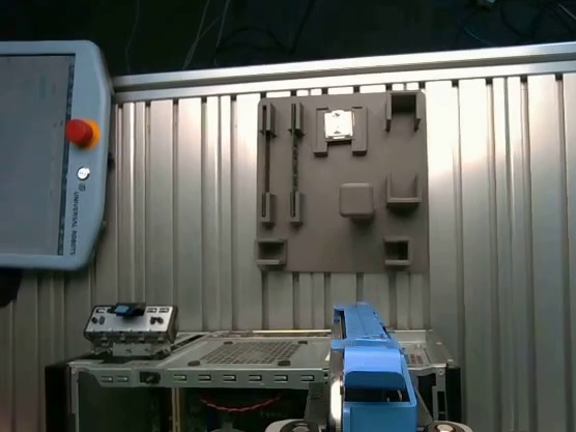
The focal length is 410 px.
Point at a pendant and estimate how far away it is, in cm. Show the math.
Location: (41, 156)
Endpoints: (56, 40), (56, 269)
Size in pixels = 269 - 40 = 229 px
True size ≈ 29.7 cm
Distance from the camera = focal length · true size / size in pixels = 410 · 29.7 / 229 = 53.2 cm
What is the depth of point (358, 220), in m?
0.49
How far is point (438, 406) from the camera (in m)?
0.32
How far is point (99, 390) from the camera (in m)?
0.40
